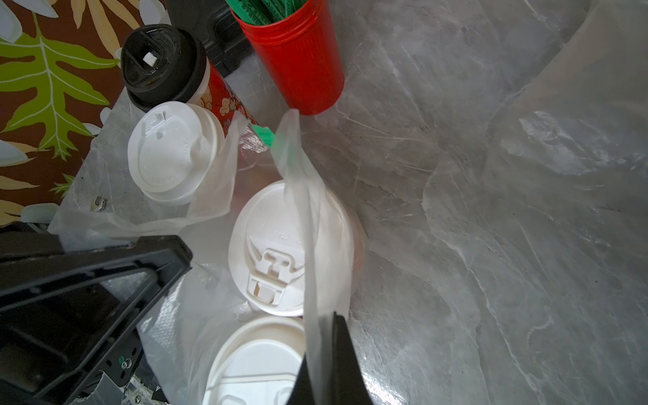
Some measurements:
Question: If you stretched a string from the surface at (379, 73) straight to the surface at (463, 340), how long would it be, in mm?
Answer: 363 millimeters

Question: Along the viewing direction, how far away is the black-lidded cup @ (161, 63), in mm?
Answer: 210 millimeters

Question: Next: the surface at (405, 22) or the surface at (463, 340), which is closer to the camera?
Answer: the surface at (463, 340)

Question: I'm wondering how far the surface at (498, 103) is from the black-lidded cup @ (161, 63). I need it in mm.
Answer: 402 millimeters

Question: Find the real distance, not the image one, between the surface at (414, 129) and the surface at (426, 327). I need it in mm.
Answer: 247 millimeters

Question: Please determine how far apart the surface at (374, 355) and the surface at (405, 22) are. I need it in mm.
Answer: 461 millimeters

